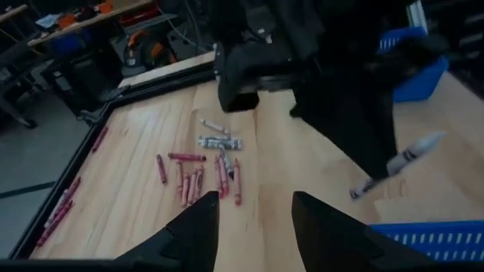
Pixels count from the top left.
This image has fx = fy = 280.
Measured against the claw, the blue tray at (463, 240) lies right.
In my own camera frame, to point at the blue tray at (463, 240) I have to go down.
Looking down the gripper's axis, the fingertips are behind the blue tray at (463, 240) by 107 millimeters.
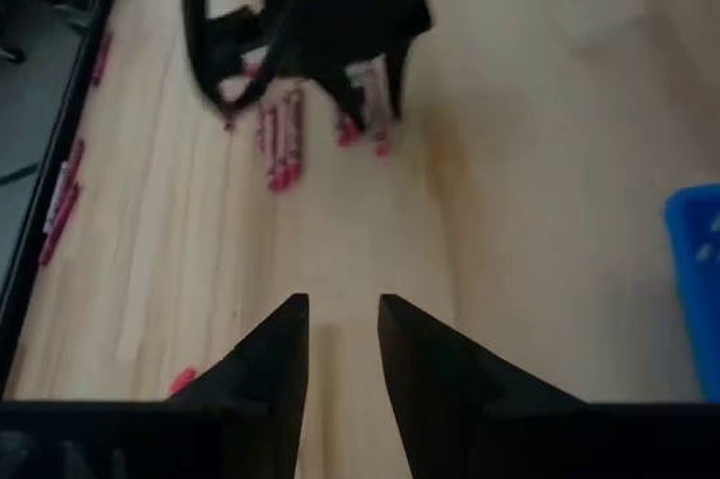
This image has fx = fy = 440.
Measured against the claw, the blue tray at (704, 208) lies right.
In my own camera frame, to point at the blue tray I have to go up.
Looking down the gripper's axis, the fingertips are behind the blue tray by 56 millimeters.
